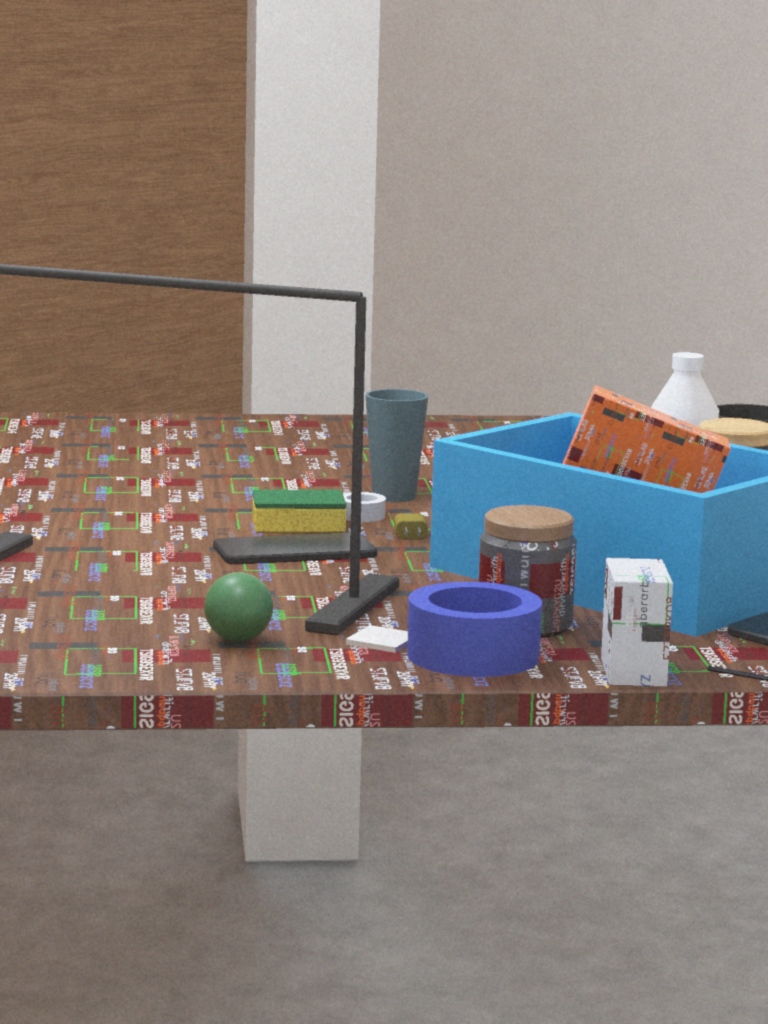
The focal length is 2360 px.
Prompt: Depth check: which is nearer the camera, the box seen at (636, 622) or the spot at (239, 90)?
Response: the box seen at (636, 622)

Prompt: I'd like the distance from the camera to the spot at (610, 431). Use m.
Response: 2.09 meters

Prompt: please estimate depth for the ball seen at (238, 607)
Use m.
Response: 1.90 meters

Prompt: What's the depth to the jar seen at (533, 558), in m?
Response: 1.94 meters

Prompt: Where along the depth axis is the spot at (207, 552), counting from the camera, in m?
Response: 2.21 meters

